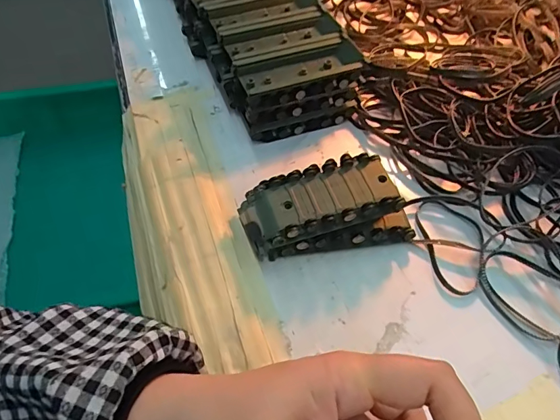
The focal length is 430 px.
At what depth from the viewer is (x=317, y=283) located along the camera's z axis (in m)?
0.279

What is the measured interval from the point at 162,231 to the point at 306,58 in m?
0.181

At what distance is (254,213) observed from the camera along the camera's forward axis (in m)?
0.283

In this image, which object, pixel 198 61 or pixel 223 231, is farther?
pixel 198 61

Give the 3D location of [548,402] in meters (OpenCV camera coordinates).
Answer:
(0.148, 0.106, 0.237)

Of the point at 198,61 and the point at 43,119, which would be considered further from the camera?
the point at 43,119

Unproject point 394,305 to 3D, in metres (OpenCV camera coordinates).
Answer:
(0.072, 0.060, 0.270)

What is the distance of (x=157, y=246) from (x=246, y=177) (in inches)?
3.36

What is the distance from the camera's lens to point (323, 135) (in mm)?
363

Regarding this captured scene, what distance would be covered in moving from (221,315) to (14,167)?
0.513 metres

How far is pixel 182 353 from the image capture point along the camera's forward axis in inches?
8.43

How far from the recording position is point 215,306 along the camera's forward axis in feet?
0.850

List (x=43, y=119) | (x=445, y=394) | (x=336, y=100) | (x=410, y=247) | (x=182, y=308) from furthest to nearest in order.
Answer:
(x=43, y=119)
(x=336, y=100)
(x=410, y=247)
(x=182, y=308)
(x=445, y=394)

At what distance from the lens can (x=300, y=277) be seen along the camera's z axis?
11.04 inches

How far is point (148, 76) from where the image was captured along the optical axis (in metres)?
0.404

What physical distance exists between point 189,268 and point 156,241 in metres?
0.036

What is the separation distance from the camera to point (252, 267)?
28.6 cm

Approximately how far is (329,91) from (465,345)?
206mm

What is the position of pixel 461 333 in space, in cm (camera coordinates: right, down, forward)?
(11.0, 7.5, 26.1)

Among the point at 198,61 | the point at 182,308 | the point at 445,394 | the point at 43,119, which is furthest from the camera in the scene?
the point at 43,119

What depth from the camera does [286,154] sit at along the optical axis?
0.347 metres

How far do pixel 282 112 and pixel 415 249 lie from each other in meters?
0.145
